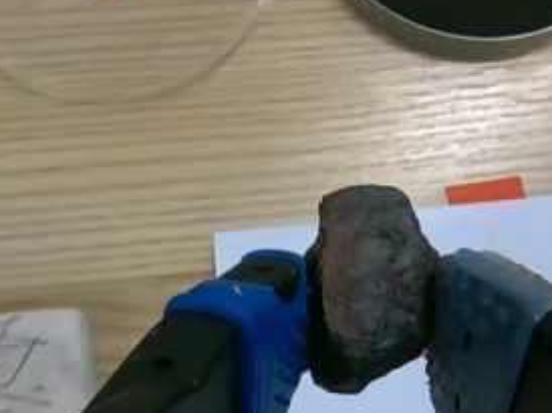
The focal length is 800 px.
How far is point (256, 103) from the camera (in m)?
0.206
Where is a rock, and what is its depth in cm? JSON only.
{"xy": [369, 258], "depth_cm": 12.4}
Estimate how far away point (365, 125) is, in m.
0.206
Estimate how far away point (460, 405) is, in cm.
13.1
